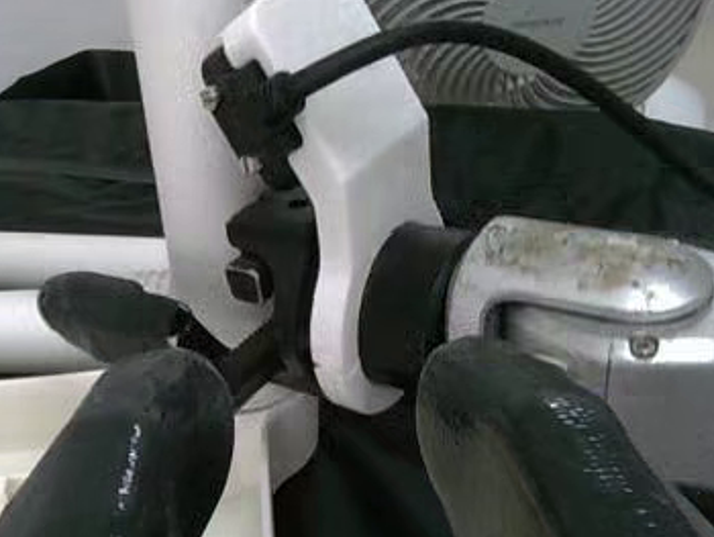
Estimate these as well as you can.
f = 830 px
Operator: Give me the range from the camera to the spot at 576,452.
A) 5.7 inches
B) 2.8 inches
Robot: B)
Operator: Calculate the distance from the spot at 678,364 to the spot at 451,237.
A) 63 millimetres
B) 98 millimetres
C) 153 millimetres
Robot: A)
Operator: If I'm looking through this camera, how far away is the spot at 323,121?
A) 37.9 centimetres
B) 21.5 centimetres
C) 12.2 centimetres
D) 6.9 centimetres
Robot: B)
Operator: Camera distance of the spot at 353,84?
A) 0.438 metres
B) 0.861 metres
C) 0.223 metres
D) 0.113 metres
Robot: C)
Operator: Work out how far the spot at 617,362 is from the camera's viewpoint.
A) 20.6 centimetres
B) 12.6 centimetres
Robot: A)
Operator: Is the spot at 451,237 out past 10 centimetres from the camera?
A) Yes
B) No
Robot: A)
